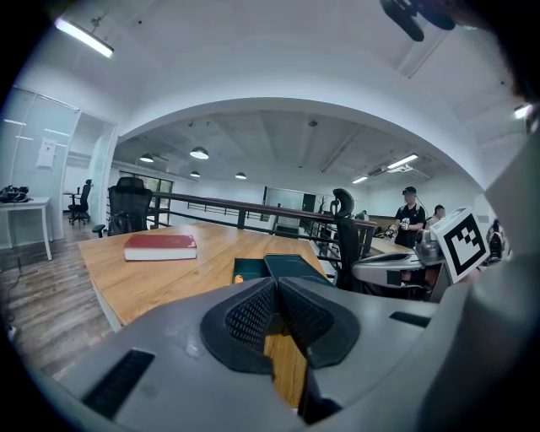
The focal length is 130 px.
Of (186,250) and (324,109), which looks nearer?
(186,250)

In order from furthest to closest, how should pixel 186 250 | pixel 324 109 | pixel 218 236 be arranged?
pixel 324 109 > pixel 218 236 > pixel 186 250

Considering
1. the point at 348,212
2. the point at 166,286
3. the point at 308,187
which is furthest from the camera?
the point at 308,187

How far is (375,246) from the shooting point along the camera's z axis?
115.6cm

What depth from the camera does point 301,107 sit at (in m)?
1.139

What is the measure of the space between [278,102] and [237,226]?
1.405 m

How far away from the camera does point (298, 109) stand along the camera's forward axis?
1.173 meters

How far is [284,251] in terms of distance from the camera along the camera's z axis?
0.718 metres

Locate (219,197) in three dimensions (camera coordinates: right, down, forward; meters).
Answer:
(-2.665, -0.961, 6.219)

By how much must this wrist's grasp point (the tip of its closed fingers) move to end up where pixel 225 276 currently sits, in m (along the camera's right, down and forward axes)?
(-0.159, 0.145, 0.271)

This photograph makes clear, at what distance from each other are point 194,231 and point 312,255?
2.548ft

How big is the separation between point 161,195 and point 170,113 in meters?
1.204

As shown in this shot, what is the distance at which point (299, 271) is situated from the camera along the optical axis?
0.351 metres

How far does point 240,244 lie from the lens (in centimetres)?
71.8

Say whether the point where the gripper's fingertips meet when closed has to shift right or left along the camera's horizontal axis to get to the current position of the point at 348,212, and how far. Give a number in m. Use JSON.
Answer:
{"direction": "right", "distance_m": 0.416}

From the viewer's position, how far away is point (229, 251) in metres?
0.582

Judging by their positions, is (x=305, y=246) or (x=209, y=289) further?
(x=305, y=246)

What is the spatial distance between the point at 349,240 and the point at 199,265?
0.715 metres

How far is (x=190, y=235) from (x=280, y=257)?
446 mm

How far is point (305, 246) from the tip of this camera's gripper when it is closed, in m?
0.785

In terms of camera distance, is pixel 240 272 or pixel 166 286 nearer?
pixel 166 286

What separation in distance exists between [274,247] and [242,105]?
1.598m

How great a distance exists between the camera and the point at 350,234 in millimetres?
614

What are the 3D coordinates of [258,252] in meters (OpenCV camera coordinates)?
(-0.068, 0.189, 0.633)

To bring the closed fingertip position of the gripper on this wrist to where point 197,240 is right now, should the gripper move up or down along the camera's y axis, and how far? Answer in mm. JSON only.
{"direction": "down", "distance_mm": 83}

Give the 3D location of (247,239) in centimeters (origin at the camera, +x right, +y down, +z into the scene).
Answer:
(-16.4, 15.9, 84.4)

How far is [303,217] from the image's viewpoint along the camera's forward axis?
1132mm
